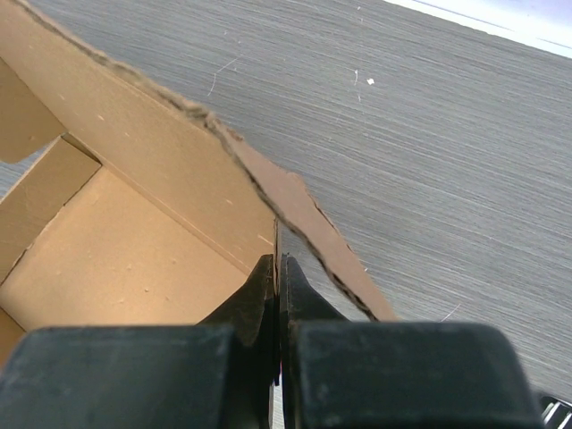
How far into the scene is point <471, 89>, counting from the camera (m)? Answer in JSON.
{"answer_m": 0.384}
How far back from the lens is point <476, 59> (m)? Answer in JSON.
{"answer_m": 0.391}
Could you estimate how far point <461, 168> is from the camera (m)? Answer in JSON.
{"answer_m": 0.368}
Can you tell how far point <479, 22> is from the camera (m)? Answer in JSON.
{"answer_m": 0.398}
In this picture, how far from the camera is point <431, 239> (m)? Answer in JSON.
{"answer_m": 0.355}
